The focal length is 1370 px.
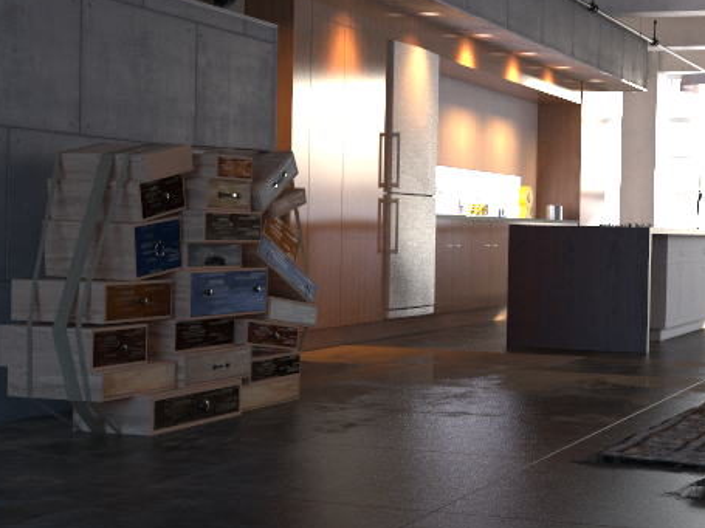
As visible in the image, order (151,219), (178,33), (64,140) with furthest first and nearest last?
(178,33) → (64,140) → (151,219)

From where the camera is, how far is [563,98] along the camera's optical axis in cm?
1551

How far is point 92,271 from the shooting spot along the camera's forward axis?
6068 millimetres

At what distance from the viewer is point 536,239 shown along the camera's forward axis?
419 inches

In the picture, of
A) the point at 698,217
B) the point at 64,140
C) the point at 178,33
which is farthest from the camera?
the point at 698,217

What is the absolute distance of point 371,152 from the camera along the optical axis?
1099 cm

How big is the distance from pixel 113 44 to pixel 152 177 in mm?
1221

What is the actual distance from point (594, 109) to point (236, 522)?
1296 cm

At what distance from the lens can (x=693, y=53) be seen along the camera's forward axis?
20919 millimetres

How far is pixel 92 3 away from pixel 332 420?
7.75ft

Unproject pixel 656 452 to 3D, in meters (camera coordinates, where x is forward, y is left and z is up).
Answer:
(5.43, -1.22, -0.77)

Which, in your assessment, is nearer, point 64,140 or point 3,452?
point 3,452

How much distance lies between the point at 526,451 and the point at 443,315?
6.96 meters

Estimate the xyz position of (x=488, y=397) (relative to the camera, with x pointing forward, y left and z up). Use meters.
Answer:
(7.48, -0.74, -0.73)

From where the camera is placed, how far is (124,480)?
5.05 meters

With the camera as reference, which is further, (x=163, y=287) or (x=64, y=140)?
(x=64, y=140)

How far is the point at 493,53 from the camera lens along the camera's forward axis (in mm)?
13405

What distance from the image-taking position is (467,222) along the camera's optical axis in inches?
508

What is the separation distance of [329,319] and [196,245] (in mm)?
3902

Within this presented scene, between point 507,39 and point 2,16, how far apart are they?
7.15 metres

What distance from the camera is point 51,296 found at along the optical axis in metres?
6.13

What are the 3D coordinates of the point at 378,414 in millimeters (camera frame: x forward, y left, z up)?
(6791, -133, -735)

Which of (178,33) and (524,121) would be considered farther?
(524,121)
